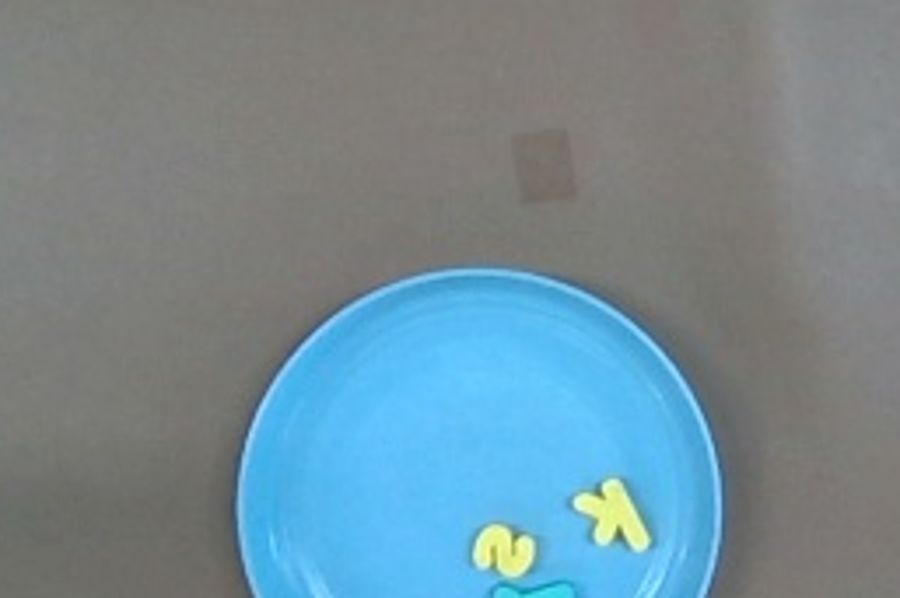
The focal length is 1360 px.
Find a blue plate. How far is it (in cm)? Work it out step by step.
Location: (471, 400)
Endpoints: (239, 508), (719, 508)
Span in the image = 719 - 239 = 480 px
Physical span ≈ 19.7 cm
Distance from the camera = focal length * physical span / span in the image = 1360 * 19.7 / 480 = 55.8 cm
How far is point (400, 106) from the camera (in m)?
0.568
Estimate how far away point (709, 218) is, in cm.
57.3
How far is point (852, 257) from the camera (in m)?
0.575
